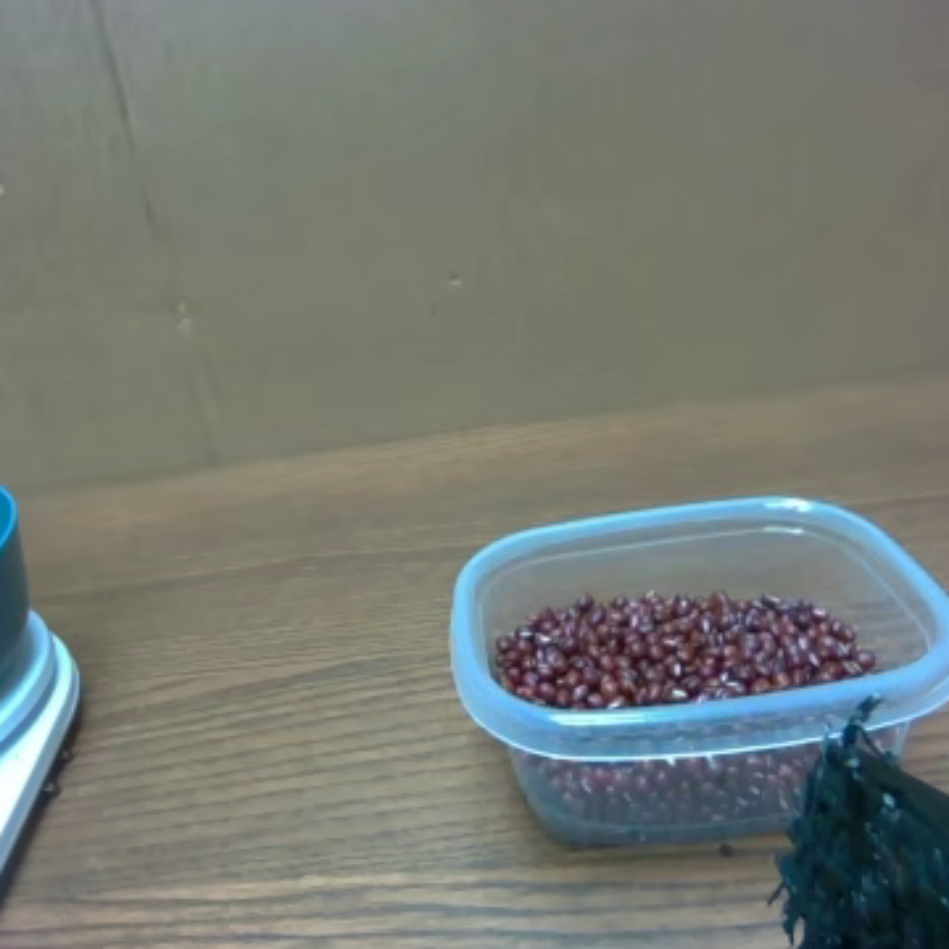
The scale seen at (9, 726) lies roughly 30.9 cm from the fingertips.
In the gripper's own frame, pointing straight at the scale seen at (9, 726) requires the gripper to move down.
